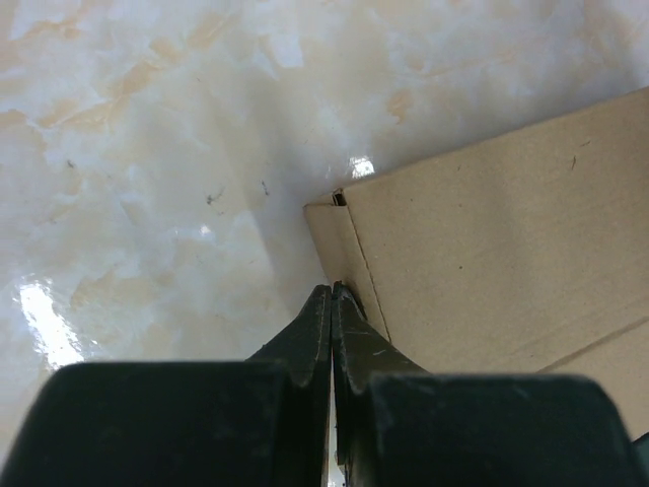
Operator: Find the paper box and give the pixel.
Robot: x=487, y=255
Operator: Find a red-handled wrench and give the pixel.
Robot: Not in this picture
